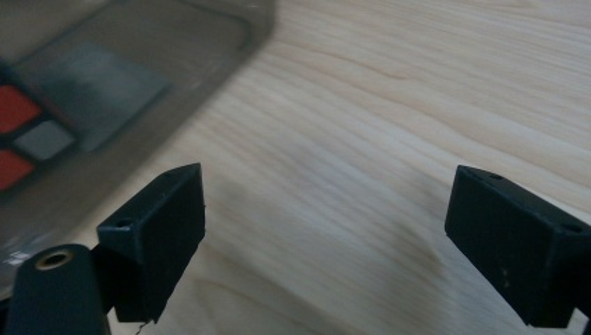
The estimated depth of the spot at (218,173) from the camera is 128 mm.
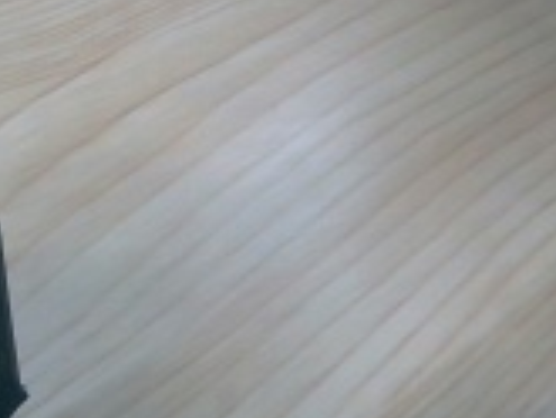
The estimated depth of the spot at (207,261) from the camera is 129 mm.
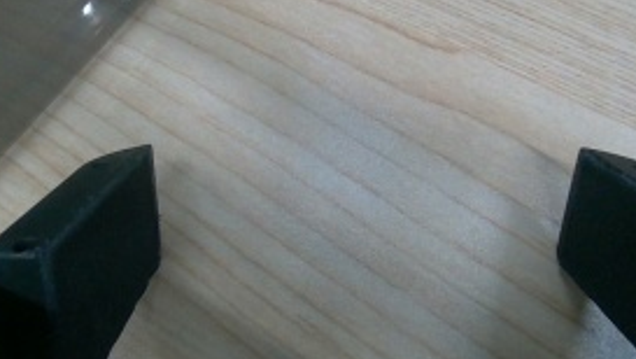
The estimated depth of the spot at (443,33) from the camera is 125 mm.
